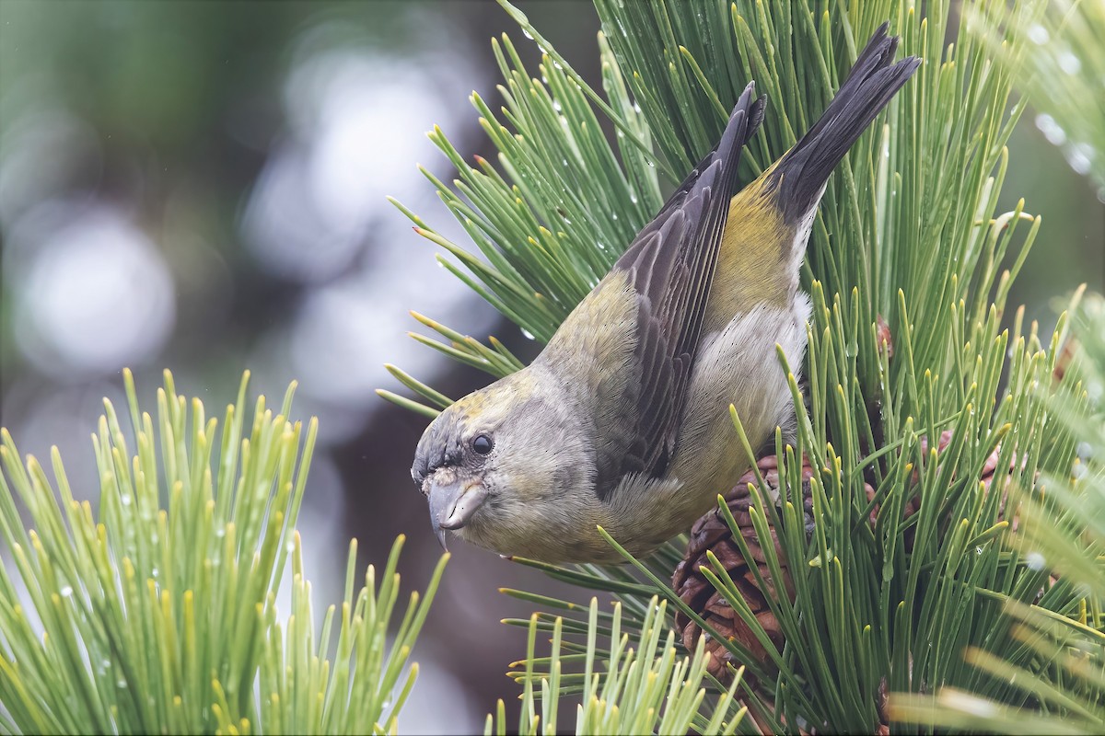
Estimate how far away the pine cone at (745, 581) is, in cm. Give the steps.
Edge pixels: (773, 455), (719, 679)
Real span ≈ 4.9 cm
Span in the image = √((773 - 719)² + (679 - 455)²) = 230 px
Focal length ≈ 20390 px
Distance = focal length · real span / span in the image = 20390 · 4.9 / 230 = 434.4 cm
